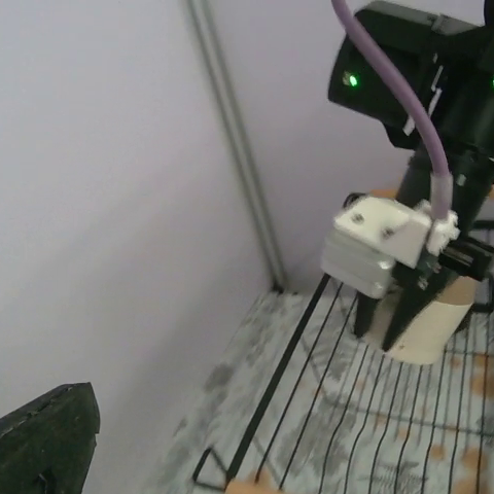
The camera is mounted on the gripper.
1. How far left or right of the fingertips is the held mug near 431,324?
The left-right offset of the held mug near 431,324 with respect to the end effector is 9.8 cm to the right.
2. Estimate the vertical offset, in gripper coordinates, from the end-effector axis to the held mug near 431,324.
For the arm to point straight at the held mug near 431,324, its up/down shift in the end effector's frame is 12.0 cm down.
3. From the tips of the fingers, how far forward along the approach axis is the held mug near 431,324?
The along-axis distance from the fingertips to the held mug near 431,324 works out to 20.4 cm.
